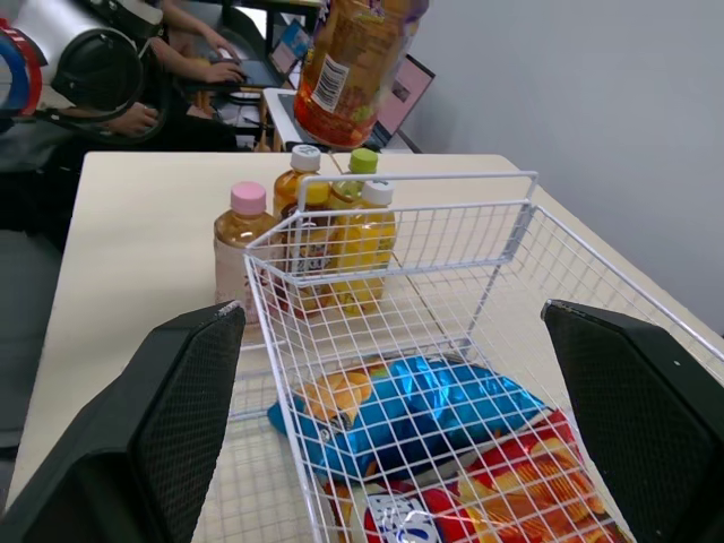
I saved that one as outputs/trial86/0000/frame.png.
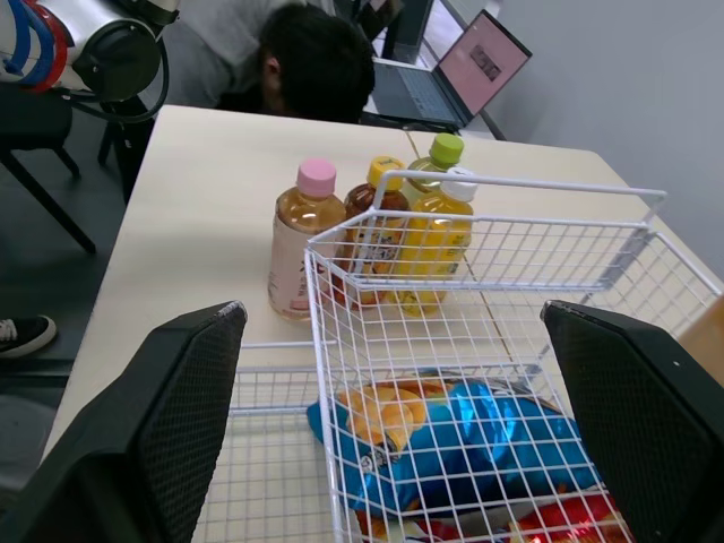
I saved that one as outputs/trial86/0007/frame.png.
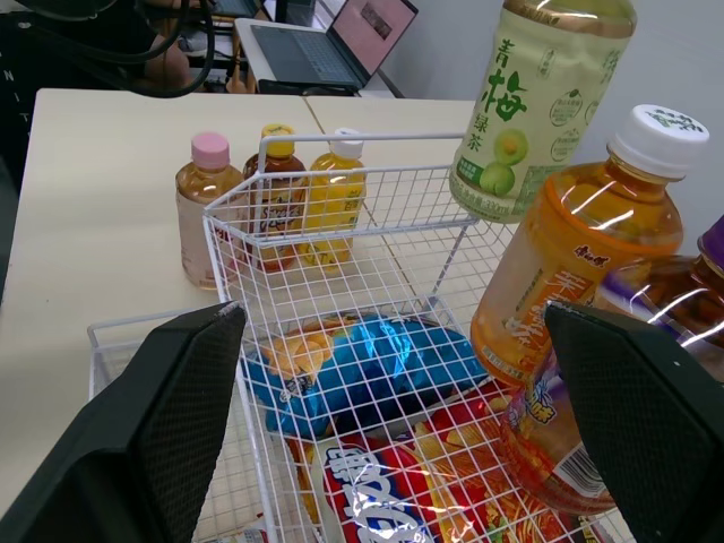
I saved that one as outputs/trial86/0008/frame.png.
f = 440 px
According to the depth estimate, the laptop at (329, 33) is 1.384m from the camera.
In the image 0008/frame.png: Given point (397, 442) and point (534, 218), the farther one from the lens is point (397, 442).
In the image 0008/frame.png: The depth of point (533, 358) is 0.255m.
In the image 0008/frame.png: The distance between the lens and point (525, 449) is 0.225m.
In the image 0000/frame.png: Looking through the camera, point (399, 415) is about 0.307m away.
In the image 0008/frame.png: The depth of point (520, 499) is 0.270m.
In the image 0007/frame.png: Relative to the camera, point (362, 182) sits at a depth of 0.641m.
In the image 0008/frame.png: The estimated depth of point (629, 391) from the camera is 0.073m.
